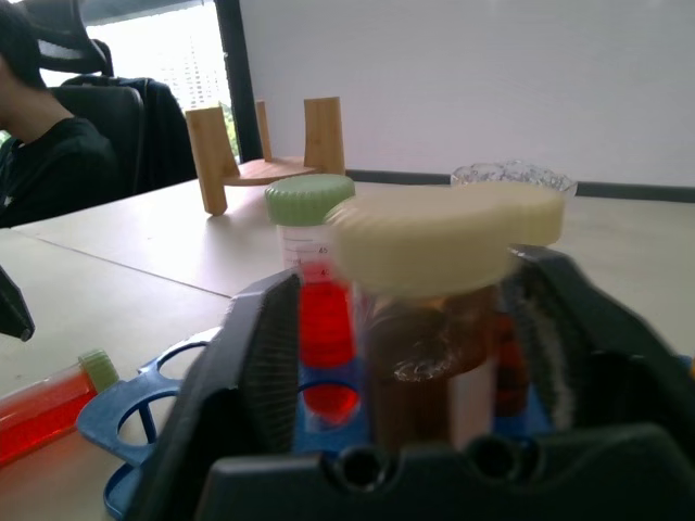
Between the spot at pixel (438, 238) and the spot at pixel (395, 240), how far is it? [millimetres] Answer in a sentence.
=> The direct distance between the spot at pixel (395, 240) and the spot at pixel (438, 238) works out to 8 mm.
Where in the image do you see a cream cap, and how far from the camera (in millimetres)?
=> (424, 244), 82 mm
